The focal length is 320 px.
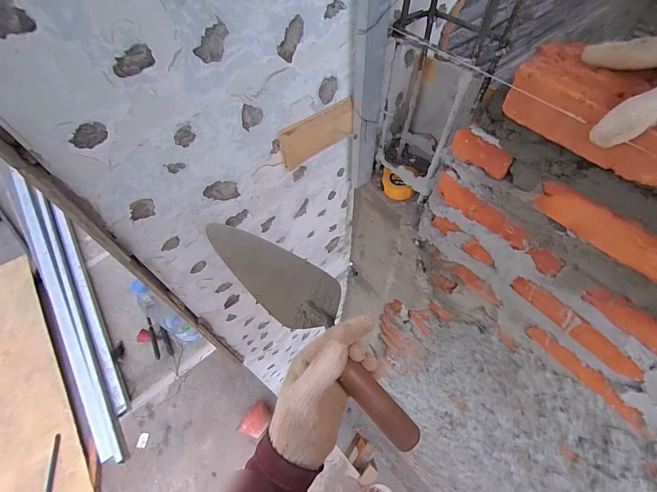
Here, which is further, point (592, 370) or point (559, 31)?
point (559, 31)

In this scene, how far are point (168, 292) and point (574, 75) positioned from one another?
569mm

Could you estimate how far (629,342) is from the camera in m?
0.38

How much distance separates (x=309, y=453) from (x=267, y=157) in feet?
1.17

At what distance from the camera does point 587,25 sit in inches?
35.37

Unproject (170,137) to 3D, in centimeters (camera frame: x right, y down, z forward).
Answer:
(-16.5, -11.4, 33.4)

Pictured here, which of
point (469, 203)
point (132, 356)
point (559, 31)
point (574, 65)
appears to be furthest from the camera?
point (132, 356)

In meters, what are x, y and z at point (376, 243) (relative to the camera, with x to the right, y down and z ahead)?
(0.110, -0.006, 0.722)

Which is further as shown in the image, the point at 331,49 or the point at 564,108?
the point at 331,49

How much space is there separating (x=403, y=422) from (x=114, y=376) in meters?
0.92

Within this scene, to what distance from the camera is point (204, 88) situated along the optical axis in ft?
1.07

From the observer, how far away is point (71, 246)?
1164mm

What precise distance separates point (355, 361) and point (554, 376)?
0.39 m

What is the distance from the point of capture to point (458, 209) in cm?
46.9

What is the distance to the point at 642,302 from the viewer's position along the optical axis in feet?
1.14

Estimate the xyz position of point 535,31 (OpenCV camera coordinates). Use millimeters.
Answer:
(465, -482, 717)

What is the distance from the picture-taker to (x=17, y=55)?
22.4 centimetres

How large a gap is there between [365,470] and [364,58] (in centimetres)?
127.9

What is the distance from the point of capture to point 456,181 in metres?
0.45

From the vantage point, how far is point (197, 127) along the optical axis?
1.142 ft

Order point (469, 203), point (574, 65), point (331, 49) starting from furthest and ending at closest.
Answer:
1. point (469, 203)
2. point (331, 49)
3. point (574, 65)

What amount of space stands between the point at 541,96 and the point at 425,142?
28.9 cm
